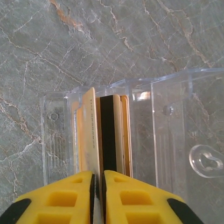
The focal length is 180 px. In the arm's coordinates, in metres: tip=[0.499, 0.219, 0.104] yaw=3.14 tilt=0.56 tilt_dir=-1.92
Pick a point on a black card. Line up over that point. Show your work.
Black card: at (108, 135)
Spot straight below the gripper: (99, 179)
Gap right in the image ≈ 0.008 m
Gap up in the image ≈ 0.021 m
Image right, in the arm's axes = (cos(yaw), sin(yaw)) = (cos(3.14), sin(3.14)) = (-1.000, 0.002)
Image up, in the arm's axes = (-sin(yaw), cos(yaw)) = (-0.002, -1.000)
Move = gap right × image right + gap up × image up = 0.008 × (-1.000, 0.002) + 0.021 × (-0.002, -1.000) = (-0.008, -0.021) m
Goal = tip + move = (0.499, 0.219) + (-0.008, -0.021) = (0.491, 0.198) m
Length of the move = √((-0.008)² + (-0.021)²) = 0.022 m
Lined up already (within 0.02 m)? 0.022 ≥ 0.02, so no
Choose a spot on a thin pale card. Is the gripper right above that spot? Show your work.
Thin pale card: at (92, 130)
Spot straight below the gripper: (99, 179)
Gap right in the image ≈ -0.003 m
Gap up in the image ≈ 0.025 m
Image right, in the arm's axes = (cos(yaw), sin(yaw)) = (cos(3.14), sin(3.14)) = (-1.000, 0.002)
Image up, in the arm's axes = (-sin(yaw), cos(yaw)) = (-0.002, -1.000)
Move = gap right × image right + gap up × image up = -0.003 × (-1.000, 0.002) + 0.025 × (-0.002, -1.000) = (0.003, -0.025) m
Goal = tip + move = (0.499, 0.219) + (0.003, -0.025) = (0.502, 0.194) m
Length of the move = √(0.003² + (-0.025)²) = 0.025 m
Lined up (within 0.02 m)? 0.025 ≥ 0.02, so no
